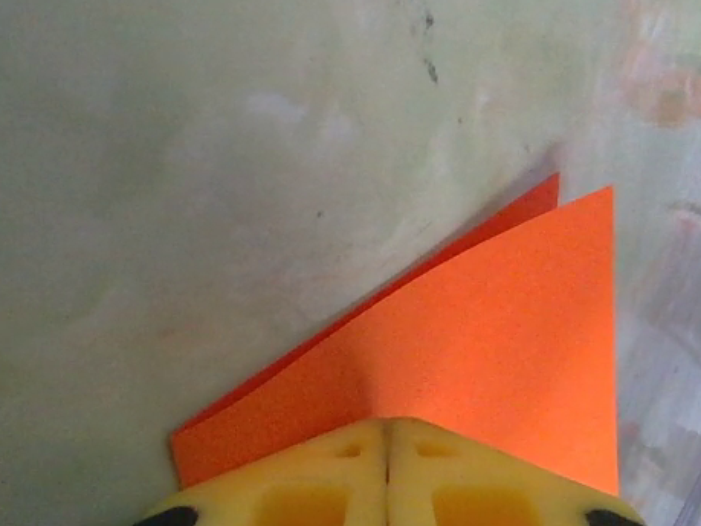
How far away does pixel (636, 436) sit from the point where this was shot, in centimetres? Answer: About 27.7 centimetres.
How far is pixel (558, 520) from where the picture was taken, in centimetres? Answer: Depth: 6.3 centimetres.
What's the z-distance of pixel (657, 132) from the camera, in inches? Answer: It's 7.1 inches away.
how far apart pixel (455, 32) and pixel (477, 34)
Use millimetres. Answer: The distance is about 6 millimetres.
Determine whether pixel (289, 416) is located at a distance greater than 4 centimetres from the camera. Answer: Yes.
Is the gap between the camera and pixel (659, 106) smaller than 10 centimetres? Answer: No.
